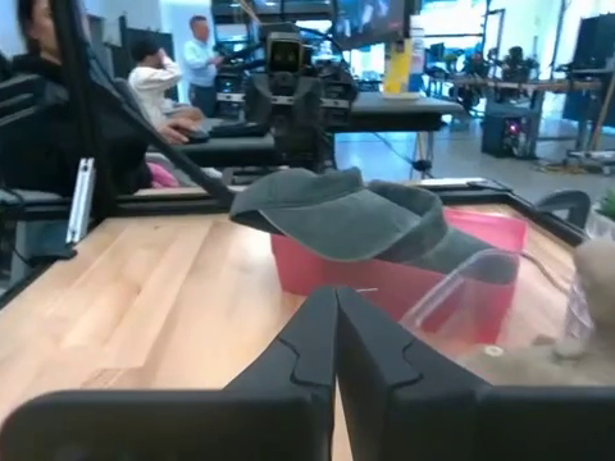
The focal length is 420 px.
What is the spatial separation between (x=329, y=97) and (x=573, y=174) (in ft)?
14.324

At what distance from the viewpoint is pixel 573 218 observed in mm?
677

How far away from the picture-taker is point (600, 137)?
4.536 m

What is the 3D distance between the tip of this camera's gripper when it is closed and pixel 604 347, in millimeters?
197

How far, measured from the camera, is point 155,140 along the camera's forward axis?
69.0 cm

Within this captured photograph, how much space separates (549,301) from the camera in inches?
17.75

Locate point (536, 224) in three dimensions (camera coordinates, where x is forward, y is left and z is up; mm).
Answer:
(658, -357, 9)

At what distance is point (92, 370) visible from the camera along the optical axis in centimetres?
35.6

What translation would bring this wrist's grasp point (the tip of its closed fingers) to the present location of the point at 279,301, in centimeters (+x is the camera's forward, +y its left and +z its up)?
(35.1, 3.9, -5.9)

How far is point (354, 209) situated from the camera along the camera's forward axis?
0.427m

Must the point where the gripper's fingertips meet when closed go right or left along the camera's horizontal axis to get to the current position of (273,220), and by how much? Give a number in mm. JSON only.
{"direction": "left", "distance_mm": 43}

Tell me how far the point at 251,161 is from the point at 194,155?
142 mm

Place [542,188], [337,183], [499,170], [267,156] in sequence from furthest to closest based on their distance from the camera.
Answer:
[499,170]
[542,188]
[267,156]
[337,183]

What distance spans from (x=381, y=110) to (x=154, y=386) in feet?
2.794

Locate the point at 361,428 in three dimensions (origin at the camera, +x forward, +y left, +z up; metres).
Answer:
(0.079, -0.010, -0.038)

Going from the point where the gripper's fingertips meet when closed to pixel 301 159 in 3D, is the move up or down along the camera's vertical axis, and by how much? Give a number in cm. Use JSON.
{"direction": "up", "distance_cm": 14.2}

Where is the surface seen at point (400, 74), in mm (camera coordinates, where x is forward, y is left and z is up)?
(1135, -251, 421)

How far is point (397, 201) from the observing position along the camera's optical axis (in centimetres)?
48.7

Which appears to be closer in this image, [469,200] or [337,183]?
[337,183]

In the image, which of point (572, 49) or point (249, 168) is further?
point (572, 49)

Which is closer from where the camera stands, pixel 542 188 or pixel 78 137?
pixel 78 137

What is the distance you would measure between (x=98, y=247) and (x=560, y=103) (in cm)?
548.3

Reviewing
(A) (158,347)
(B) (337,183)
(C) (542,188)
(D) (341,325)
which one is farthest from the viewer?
(C) (542,188)

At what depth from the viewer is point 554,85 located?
14.662 feet

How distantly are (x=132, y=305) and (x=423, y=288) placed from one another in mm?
311

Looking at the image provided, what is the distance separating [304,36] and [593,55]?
512.2 centimetres

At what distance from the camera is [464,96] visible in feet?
16.205
